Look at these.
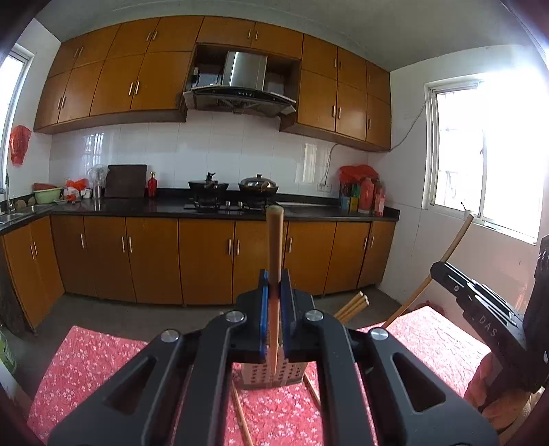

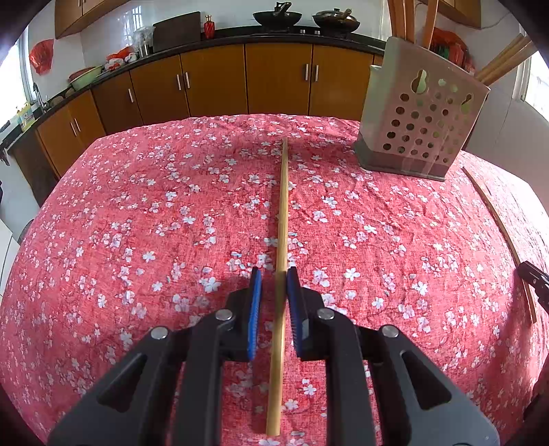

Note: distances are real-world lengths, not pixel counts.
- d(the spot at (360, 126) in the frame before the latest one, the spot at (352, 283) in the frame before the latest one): 1.45 meters.
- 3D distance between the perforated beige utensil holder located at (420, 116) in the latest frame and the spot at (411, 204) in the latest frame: 0.09 meters.
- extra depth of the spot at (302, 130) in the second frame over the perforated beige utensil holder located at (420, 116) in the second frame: 0.10 meters.
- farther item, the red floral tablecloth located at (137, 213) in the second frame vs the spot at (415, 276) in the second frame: The red floral tablecloth located at (137, 213) in the second frame.
